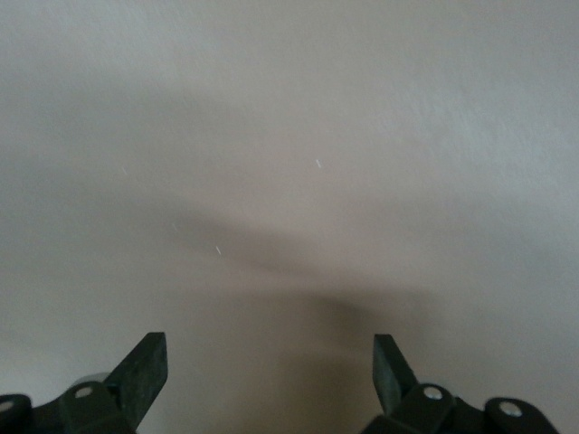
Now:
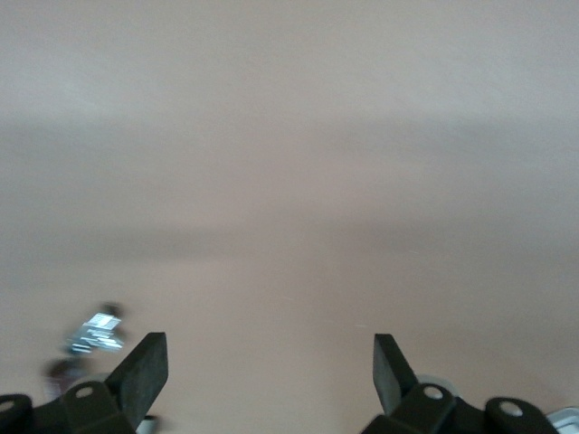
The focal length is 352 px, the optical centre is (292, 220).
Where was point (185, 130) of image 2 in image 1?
out of view
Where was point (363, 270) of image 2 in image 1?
[241, 170]
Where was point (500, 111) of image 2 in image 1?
out of view
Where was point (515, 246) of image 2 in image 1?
[468, 212]
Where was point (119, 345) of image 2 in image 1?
out of view
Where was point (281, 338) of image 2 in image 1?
[105, 234]
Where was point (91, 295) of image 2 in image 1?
out of view
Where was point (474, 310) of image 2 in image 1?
[385, 289]
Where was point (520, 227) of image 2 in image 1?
[484, 185]
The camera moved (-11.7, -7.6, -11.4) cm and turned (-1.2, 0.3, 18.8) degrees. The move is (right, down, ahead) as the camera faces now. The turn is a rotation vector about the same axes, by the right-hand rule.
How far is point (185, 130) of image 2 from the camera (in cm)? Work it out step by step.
Same point in image 1: out of view, so can't triangulate
Depth by eye ≈ 30.2 cm
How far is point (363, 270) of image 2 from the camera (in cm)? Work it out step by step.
Same point in image 1: (241, 170)
Lens distortion: small
Corrected for the turn = (241, 170) rotated by (1.2, -0.3, -18.8) degrees = (224, 182)
Disparity in x = 224 - 363 = -139 px
Pixels from centre = 224 - 292 = -68 px
Depth = (focal length · move right - pixels from centre · move ahead) / disparity = (352 · (-11.7) - (-68) · (-11.4)) / (-139) = (-4118.4 - 775.2) / (-139) = -4893.6 / (-139) = 35.2 cm
